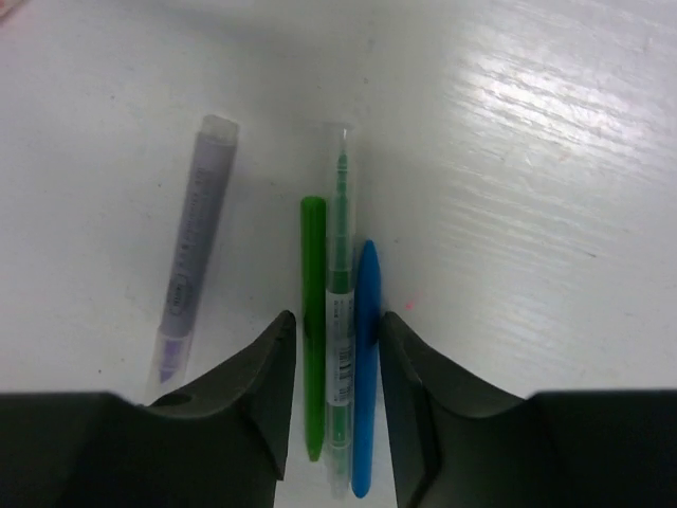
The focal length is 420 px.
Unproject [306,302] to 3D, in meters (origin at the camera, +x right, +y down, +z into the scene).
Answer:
(-0.013, 0.016, 0.146)

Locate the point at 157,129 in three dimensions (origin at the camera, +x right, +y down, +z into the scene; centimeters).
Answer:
(-6.0, -4.1, 13.2)

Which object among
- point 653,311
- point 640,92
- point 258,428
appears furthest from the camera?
point 653,311

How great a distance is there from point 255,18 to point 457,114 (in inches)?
2.49

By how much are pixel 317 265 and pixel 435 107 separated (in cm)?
6.0

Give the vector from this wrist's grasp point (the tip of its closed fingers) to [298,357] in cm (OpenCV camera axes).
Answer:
(-1.5, 1.5, 1.0)

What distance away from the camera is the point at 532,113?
0.116 meters

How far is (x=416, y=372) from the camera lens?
0.295ft

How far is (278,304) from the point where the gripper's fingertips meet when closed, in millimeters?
23

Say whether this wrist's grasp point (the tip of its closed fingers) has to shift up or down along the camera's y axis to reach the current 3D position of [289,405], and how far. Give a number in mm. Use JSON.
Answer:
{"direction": "down", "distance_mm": 21}

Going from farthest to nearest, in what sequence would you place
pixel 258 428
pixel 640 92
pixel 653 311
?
pixel 653 311 → pixel 640 92 → pixel 258 428

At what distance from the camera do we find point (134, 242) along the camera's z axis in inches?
5.90

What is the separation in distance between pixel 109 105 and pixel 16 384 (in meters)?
0.142

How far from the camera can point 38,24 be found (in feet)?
0.409

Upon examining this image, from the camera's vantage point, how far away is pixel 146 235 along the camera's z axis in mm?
148

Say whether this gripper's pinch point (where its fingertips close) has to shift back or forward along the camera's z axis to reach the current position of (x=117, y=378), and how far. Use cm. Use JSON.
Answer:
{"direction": "forward", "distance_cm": 2.9}

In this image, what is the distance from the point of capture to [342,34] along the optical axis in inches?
4.52

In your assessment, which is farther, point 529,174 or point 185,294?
point 185,294

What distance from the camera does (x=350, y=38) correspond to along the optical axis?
11.5 centimetres

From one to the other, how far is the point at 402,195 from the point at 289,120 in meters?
0.041

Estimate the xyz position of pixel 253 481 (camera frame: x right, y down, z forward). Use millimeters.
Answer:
(-17, 41, 76)

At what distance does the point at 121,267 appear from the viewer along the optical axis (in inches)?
6.10

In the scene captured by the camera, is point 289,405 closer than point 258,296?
Yes

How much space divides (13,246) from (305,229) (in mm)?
117

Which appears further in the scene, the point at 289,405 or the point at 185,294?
the point at 185,294

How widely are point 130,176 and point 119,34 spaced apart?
0.141 feet

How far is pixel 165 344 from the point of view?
0.166 m
